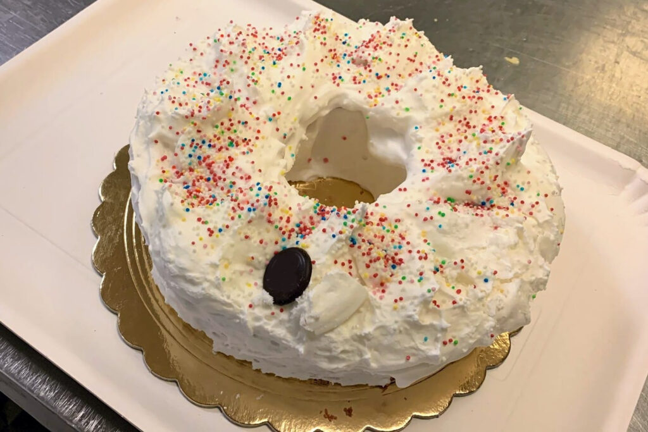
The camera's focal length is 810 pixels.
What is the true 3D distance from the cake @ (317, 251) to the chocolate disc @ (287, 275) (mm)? 23 mm.
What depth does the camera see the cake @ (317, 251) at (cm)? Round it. 45 cm.
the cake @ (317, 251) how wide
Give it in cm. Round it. 25 cm.
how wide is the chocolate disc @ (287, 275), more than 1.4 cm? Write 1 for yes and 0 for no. 1
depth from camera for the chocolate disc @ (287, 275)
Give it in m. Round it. 0.44 m.
